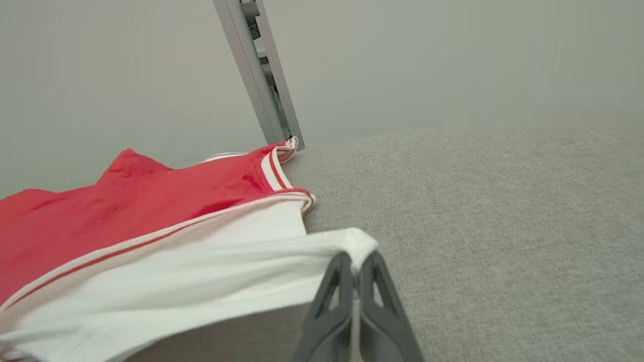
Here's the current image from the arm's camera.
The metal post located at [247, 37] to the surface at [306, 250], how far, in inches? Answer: approximately 22.5 inches
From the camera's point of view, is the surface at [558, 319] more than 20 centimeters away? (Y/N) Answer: N
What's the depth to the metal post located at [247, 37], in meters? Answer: approximately 0.617 meters
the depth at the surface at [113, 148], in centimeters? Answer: approximately 68.7 centimeters
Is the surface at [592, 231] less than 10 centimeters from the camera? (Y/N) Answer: N
